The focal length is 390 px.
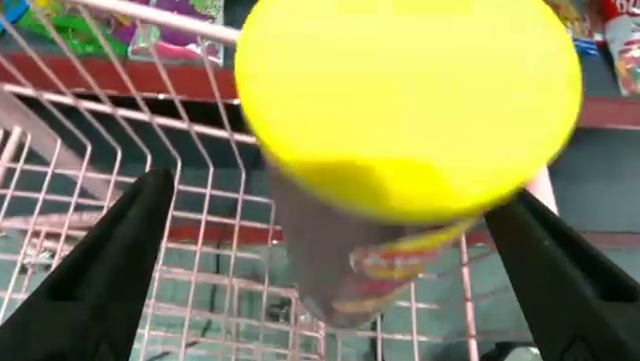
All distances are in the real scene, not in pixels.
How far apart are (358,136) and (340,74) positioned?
0.015 meters

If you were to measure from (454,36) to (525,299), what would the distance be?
0.230 ft

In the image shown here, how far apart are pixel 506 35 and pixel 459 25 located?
0.010 meters

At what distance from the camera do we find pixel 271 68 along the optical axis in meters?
0.087

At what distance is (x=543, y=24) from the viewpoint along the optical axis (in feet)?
0.288

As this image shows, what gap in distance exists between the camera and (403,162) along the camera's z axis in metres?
0.080

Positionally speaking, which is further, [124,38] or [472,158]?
[124,38]

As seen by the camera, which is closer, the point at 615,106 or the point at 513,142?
the point at 513,142

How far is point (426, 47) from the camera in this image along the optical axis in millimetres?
85

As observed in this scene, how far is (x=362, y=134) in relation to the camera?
8.2 cm

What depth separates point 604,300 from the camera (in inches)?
3.44

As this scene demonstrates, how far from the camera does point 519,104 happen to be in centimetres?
8.3

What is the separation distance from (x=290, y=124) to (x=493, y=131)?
4.1 centimetres

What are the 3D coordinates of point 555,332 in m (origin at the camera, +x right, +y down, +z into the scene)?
(0.055, 0.036, 0.092)

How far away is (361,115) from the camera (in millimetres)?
83

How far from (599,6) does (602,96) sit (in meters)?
0.133

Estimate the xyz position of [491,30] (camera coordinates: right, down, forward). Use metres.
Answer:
(0.037, -0.032, 0.087)

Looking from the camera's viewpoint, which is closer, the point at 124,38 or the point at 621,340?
the point at 621,340

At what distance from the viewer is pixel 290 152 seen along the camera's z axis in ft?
0.271

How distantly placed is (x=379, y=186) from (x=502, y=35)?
43 millimetres

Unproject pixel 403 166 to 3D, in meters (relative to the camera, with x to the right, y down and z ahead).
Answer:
(0.017, -0.003, 0.080)
